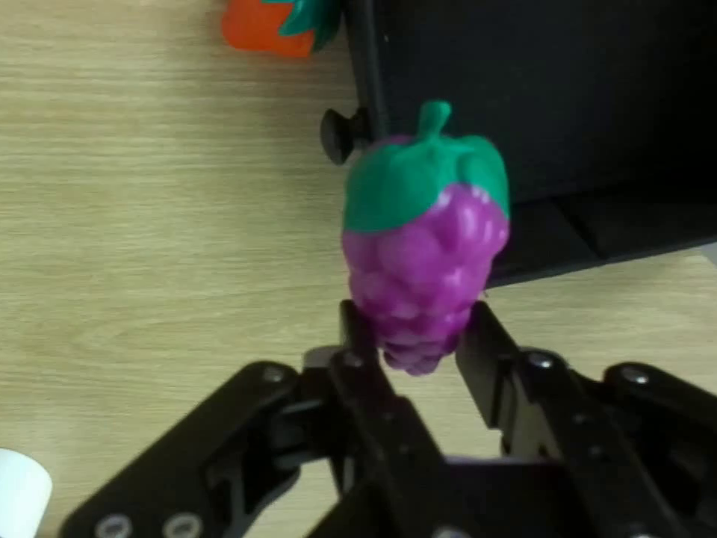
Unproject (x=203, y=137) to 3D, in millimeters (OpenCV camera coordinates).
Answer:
(-76, -65, 265)

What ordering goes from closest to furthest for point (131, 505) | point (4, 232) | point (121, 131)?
point (131, 505)
point (121, 131)
point (4, 232)

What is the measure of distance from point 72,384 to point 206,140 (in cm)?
19.3

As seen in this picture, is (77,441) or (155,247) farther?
(77,441)

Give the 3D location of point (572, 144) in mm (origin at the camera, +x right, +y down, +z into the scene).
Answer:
(105, -61, 278)

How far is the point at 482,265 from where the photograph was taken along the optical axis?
14.0 cm

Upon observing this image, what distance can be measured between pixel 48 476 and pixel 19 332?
136 millimetres

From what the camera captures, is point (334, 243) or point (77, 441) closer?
point (334, 243)

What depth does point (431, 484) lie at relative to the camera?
0.264ft

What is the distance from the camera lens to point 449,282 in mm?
137

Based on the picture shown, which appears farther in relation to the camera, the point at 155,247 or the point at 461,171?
the point at 155,247

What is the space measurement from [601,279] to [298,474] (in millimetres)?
259

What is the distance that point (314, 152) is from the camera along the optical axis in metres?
0.273

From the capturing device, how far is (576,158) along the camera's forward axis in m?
0.282

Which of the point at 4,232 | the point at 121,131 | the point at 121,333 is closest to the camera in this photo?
the point at 121,131

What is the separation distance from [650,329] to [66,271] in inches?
13.70

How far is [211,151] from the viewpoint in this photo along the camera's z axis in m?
0.269

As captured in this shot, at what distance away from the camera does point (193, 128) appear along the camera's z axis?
26.2 centimetres

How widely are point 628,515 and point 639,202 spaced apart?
22.6 centimetres

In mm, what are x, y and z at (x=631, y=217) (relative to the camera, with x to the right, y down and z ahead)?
(123, -23, 259)

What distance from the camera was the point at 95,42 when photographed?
0.782 ft

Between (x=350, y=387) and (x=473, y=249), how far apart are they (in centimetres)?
4.5

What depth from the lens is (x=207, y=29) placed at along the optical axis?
0.240 metres
